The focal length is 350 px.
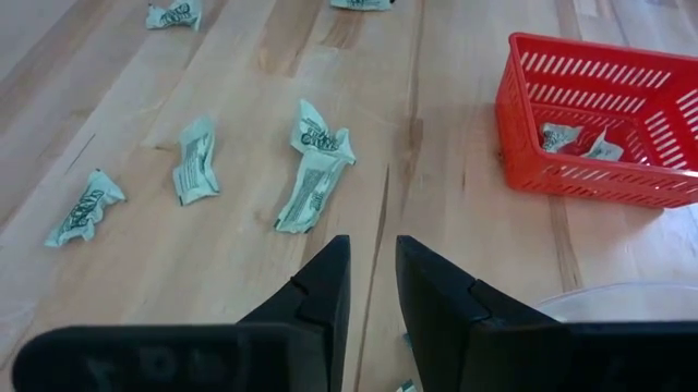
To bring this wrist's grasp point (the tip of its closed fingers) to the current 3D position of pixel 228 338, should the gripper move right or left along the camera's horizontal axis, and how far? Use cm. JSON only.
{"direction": "left", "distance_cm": 2.2}

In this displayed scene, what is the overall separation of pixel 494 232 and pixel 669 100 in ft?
0.61

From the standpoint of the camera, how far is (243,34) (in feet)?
1.03

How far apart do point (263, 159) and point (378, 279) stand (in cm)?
11.4

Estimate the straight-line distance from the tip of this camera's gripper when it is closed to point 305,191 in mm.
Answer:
133

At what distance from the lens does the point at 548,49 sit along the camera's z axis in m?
0.26

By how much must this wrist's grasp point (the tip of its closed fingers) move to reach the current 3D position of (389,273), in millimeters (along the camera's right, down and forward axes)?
(16, 30, 109)

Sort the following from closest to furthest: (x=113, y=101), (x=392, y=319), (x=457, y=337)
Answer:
(x=457, y=337) < (x=392, y=319) < (x=113, y=101)

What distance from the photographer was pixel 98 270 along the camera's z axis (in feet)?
0.67

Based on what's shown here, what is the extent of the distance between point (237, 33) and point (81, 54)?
125 mm

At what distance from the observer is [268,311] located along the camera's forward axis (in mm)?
62

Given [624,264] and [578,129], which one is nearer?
[624,264]

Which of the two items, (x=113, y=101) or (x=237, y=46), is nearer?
(x=113, y=101)

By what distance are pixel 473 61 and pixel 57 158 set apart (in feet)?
1.10

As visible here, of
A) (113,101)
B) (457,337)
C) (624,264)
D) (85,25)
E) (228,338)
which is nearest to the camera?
(228,338)

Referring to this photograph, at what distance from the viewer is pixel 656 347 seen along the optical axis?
36 mm

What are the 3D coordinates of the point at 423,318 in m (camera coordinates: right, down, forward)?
(0.018, 0.029, 0.083)

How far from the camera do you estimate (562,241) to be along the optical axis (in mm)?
240

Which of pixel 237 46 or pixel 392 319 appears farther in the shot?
pixel 237 46

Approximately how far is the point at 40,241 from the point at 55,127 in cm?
8.8

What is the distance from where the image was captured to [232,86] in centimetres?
28.3

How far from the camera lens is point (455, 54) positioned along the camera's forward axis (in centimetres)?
32.6

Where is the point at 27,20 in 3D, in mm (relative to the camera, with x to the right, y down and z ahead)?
(-269, -147, 299)

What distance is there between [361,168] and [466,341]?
19.7cm

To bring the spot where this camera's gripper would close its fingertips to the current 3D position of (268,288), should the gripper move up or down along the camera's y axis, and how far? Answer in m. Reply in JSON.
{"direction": "down", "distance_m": 0.036}

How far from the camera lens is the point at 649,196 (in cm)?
23.9

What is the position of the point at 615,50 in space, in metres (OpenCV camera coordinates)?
(0.197, -0.105, 0.258)
